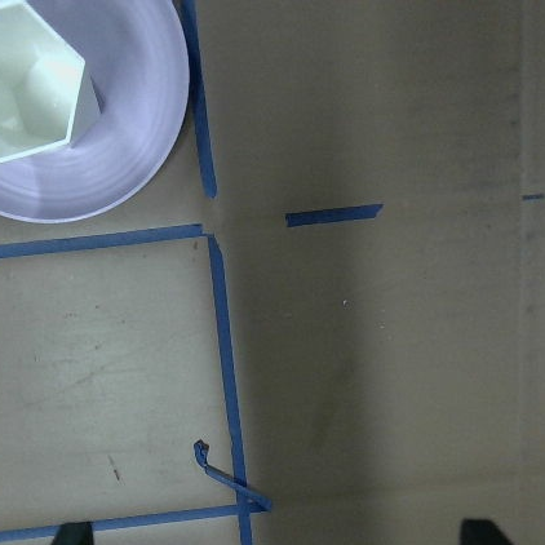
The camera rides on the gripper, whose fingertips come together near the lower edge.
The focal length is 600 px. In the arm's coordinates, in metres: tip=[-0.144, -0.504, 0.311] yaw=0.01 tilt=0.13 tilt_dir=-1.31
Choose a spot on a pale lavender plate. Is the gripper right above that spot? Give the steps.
Pale lavender plate: at (131, 41)
Where the gripper would land: (236, 294)
Offset right in the image ≈ -0.071 m
Offset up in the image ≈ 0.182 m
Image right, in the arm's axes = (cos(yaw), sin(yaw)) = (cos(0.01), sin(0.01)) = (1.000, 0.010)
Image up, in the arm's axes = (-sin(yaw), cos(yaw)) = (-0.010, 1.000)
Move = offset right × image right + offset up × image up = -0.071 × (1.000, 0.010) + 0.182 × (-0.010, 1.000) = (-0.073, 0.181) m
New position = tip + move = (-0.144, -0.504) + (-0.073, 0.181) = (-0.217, -0.323) m
Length of the move = √((-0.073)² + 0.181²) = 0.195 m
Lined up (within 0.02 m)? 0.195 ≥ 0.02, so no
